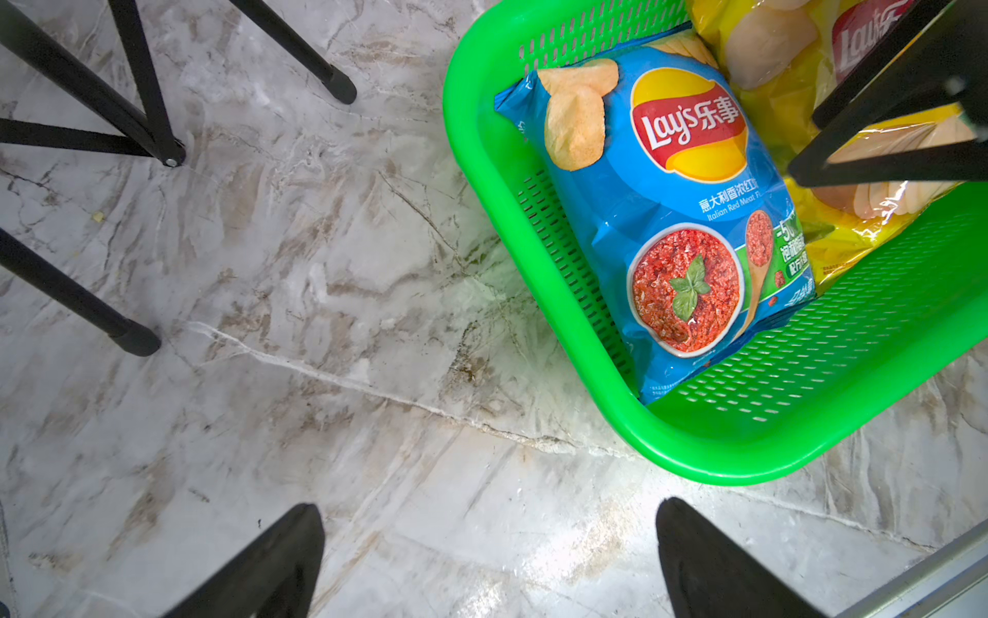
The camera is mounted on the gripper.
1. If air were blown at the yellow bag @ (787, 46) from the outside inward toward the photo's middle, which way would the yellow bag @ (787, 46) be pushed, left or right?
left
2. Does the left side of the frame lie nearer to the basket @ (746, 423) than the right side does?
no
